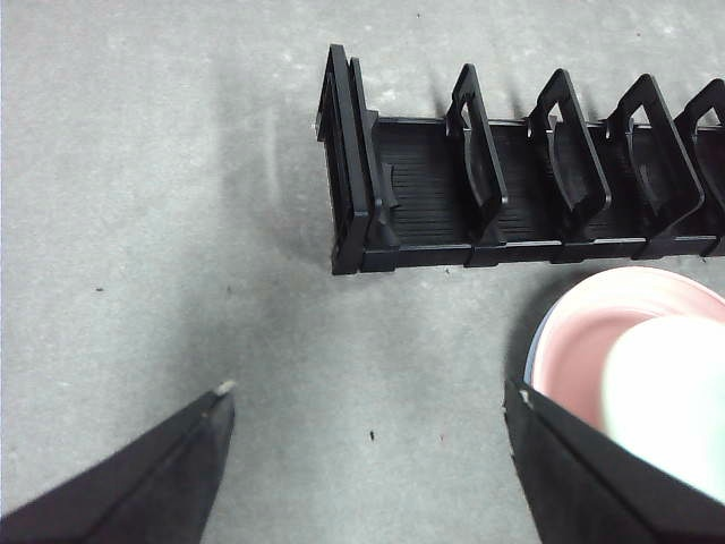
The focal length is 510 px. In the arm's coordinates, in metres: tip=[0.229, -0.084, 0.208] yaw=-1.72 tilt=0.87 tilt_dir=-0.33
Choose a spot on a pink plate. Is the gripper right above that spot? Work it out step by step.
Pink plate: at (615, 299)
Where the gripper would land: (307, 484)
Gap right in the image ≈ 0.203 m
Gap up in the image ≈ 0.117 m
Image right, in the arm's axes = (cos(yaw), sin(yaw)) = (cos(-1.72), sin(-1.72)) = (-0.149, -0.989)
Image up, in the arm's axes = (-sin(yaw), cos(yaw)) = (0.989, -0.149)
Move = gap right × image right + gap up × image up = 0.203 × (-0.149, -0.989) + 0.117 × (0.989, -0.149) = (0.085, -0.218) m
New position = tip + move = (0.229, -0.084) + (0.085, -0.218) = (0.314, -0.302) m
Length of the move = √(0.085² + (-0.218)²) = 0.234 m
Lined up (within 0.02 m)? 0.234 ≥ 0.02, so no
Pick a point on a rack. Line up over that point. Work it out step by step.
Rack: at (461, 187)
Where the gripper would land: (307, 484)
Gap right in the image ≈ 0.100 m
Gap up in the image ≈ 0.198 m
Image right, in the arm's axes = (cos(yaw), sin(yaw)) = (cos(-1.72), sin(-1.72)) = (-0.149, -0.989)
Image up, in the arm's axes = (-sin(yaw), cos(yaw)) = (0.989, -0.149)
Move = gap right × image right + gap up × image up = 0.100 × (-0.149, -0.989) + 0.198 × (0.989, -0.149) = (0.181, -0.128) m
New position = tip + move = (0.229, -0.084) + (0.181, -0.128) = (0.410, -0.212) m
Length of the move = √(0.181² + (-0.128)²) = 0.222 m
Already lined up (within 0.02 m)? 0.222 ≥ 0.02, so no
